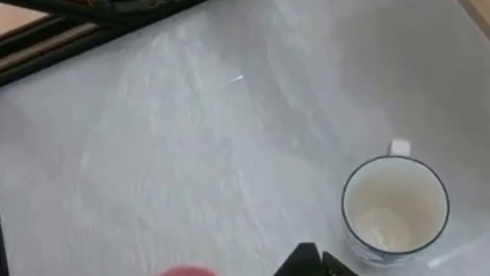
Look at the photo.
Edge to edge, the small white mug seen at (395, 195) spans 9 cm.
The scene depth at the small white mug seen at (395, 195) is 36 cm.
